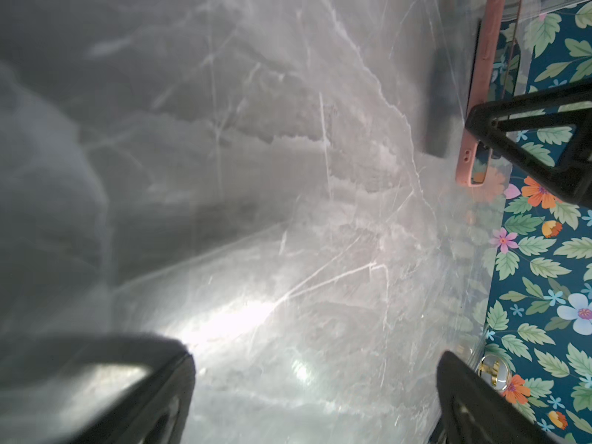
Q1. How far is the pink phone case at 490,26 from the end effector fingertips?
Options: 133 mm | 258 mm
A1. 258 mm

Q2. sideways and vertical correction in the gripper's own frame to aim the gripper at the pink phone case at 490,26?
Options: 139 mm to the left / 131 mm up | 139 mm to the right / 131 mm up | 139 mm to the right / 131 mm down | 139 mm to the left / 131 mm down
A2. 139 mm to the right / 131 mm up

